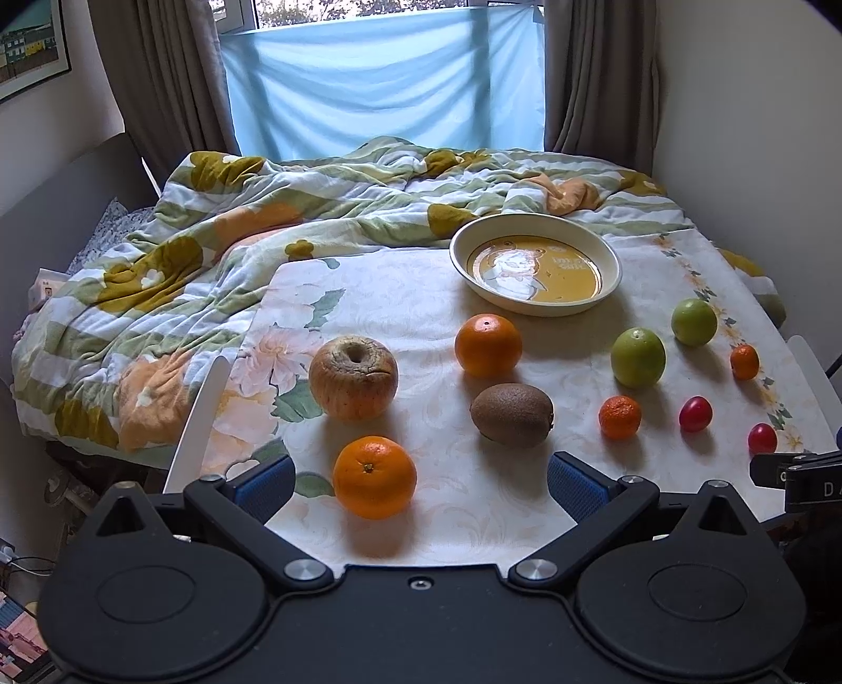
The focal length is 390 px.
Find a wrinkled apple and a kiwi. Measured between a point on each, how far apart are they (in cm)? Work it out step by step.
Wrinkled apple: pixel (353, 385), depth ~ 27.6 cm
Kiwi: pixel (512, 414), depth ~ 27.1 cm
Gap in the image plane ~ 11.4 cm
Depth gap = 27.6 - 27.1 = 0.5 cm
Straight-line distance = sqrt(gap in the image plane**2 + depth gap**2) = sqrt(11.4**2 + 0.5**2) = 11.4 cm
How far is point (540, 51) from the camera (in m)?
1.107
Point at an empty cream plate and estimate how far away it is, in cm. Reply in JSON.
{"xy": [535, 263], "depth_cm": 44.3}
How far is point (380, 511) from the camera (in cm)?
24.3
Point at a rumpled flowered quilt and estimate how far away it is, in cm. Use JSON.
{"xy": [211, 248], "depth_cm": 87.1}
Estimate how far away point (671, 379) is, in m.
0.321
